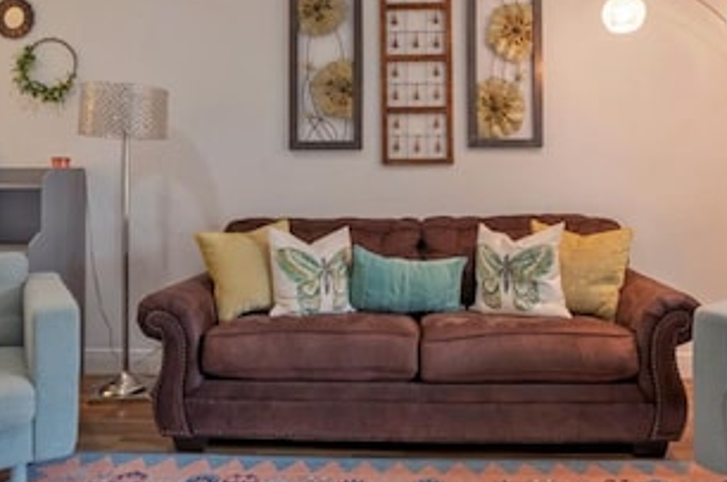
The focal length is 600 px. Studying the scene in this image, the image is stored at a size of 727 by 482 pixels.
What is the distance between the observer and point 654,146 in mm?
3284

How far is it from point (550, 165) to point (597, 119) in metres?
0.38

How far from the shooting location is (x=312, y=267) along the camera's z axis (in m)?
2.85

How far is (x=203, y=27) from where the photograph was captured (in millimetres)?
3444

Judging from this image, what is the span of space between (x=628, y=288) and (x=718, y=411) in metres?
0.82

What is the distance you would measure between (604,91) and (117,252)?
296cm

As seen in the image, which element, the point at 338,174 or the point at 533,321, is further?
the point at 338,174

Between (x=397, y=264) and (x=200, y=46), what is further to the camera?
(x=200, y=46)

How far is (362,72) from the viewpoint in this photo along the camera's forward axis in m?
3.37

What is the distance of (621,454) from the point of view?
2.53 meters

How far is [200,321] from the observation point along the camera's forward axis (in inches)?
104

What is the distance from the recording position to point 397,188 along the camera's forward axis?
3.46m

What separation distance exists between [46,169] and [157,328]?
154 cm

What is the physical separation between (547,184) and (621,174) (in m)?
0.42

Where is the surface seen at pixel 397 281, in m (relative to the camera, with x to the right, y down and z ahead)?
(0.18, 0.17, 2.87)

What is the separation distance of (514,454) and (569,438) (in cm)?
24

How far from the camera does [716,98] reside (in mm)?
3209

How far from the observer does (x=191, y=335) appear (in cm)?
259

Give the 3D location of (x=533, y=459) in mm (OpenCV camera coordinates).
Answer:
(705, 872, 2526)

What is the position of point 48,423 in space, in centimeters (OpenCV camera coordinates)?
(-107, 61, 226)
